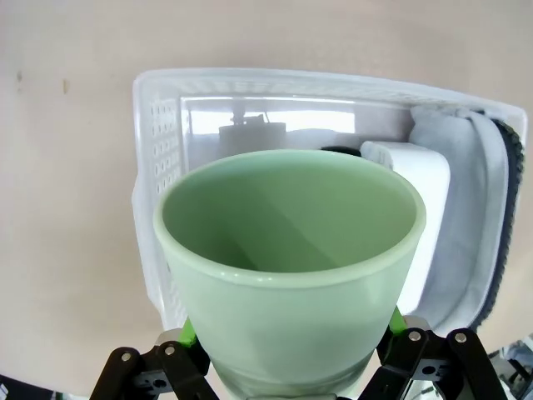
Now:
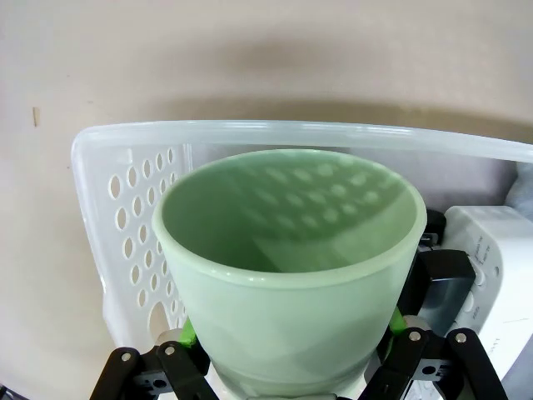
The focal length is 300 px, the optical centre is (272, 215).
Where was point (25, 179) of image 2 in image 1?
[50, 135]
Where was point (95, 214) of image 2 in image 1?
[140, 125]
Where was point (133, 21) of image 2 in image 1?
[150, 23]
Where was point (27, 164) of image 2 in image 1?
[54, 123]
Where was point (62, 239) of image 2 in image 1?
[76, 183]
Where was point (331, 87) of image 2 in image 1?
[277, 69]
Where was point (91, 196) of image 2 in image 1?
[139, 113]
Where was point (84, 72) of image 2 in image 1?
[111, 55]
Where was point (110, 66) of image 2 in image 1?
[131, 52]
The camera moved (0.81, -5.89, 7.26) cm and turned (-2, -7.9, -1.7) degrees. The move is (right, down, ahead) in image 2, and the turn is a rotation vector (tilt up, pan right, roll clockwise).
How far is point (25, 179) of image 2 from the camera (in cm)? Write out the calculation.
Match in image 1: (50, 135)
Lens distortion: too large to triangulate
Depth ~ 15.8 cm
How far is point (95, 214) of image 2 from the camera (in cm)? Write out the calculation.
Match in image 1: (140, 125)
Lens distortion: too large to triangulate
Depth ~ 9.0 cm
